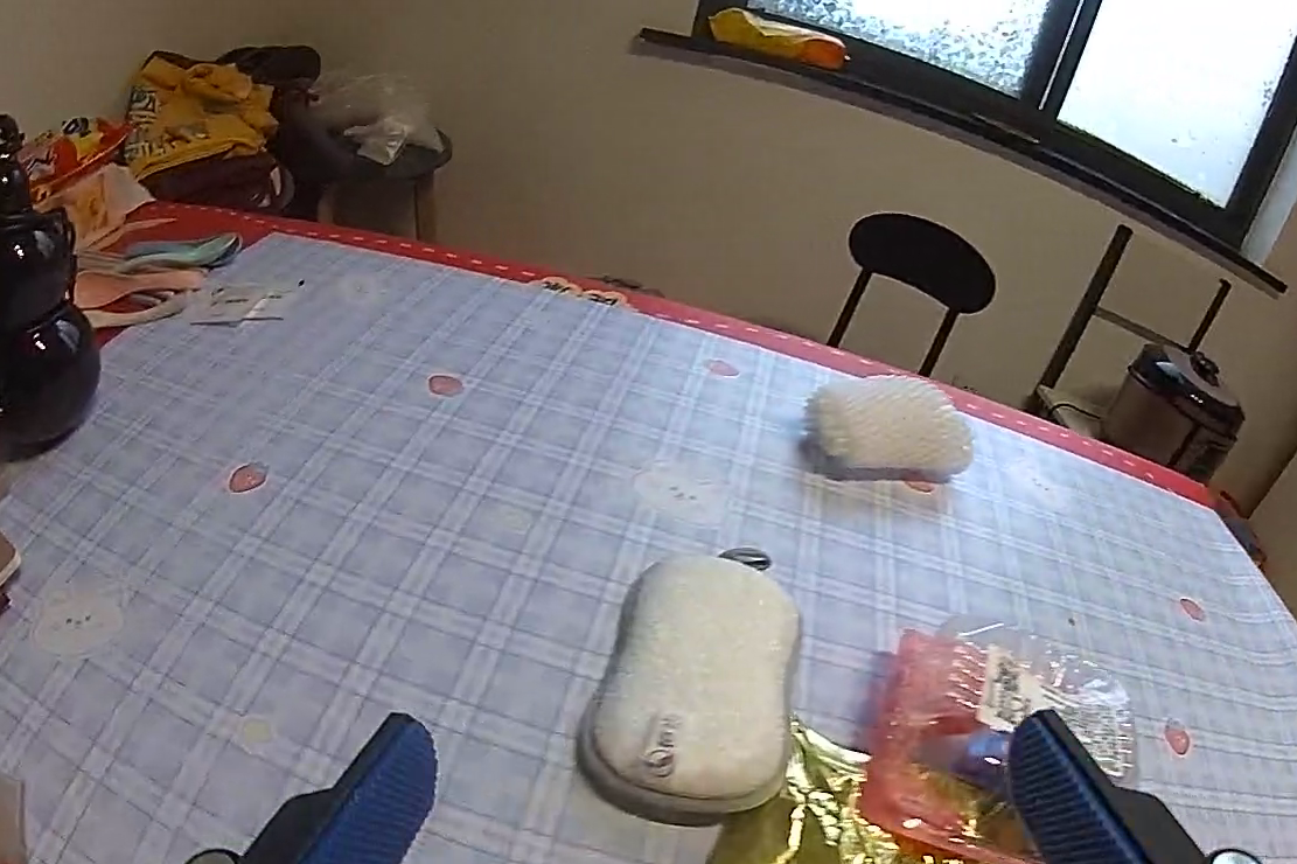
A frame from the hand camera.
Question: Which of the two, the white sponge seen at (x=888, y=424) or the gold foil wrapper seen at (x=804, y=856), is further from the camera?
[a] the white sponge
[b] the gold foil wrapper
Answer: [a] the white sponge

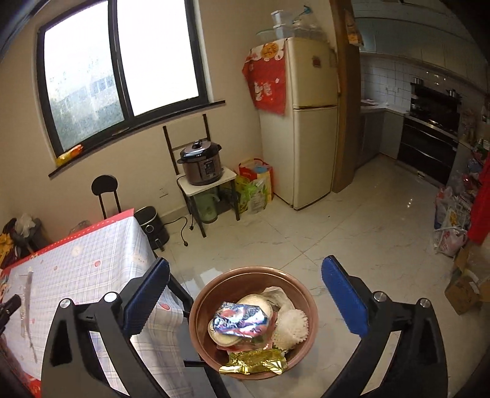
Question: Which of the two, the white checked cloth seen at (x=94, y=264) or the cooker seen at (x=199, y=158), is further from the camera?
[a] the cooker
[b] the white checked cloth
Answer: [a] the cooker

